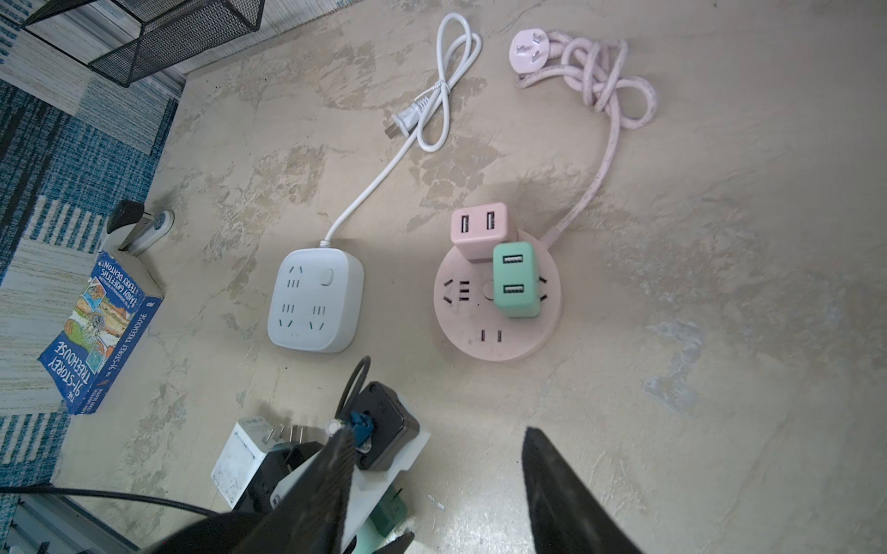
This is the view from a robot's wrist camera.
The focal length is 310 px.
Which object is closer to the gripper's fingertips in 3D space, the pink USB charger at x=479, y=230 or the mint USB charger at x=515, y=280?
mint USB charger
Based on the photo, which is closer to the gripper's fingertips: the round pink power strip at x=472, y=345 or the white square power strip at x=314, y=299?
round pink power strip
